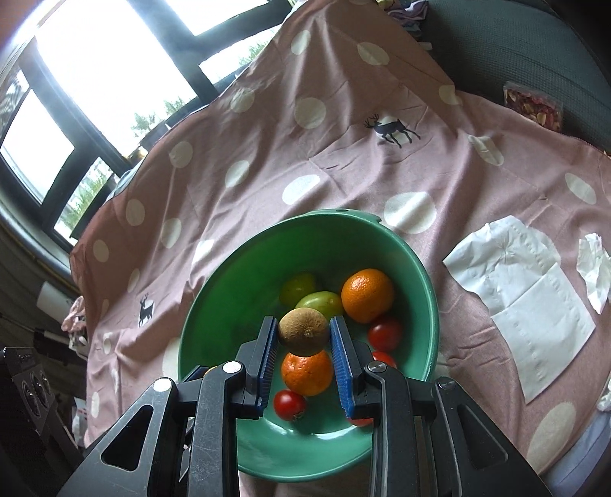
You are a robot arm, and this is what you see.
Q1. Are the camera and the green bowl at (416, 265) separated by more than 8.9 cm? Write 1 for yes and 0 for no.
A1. 1

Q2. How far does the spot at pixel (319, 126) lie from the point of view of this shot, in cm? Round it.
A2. 40 cm

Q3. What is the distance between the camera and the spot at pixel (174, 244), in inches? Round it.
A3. 18 in

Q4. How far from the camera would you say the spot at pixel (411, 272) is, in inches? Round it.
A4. 5 in

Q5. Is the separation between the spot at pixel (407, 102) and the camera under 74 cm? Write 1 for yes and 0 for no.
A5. 1

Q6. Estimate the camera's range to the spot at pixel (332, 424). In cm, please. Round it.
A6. 16 cm

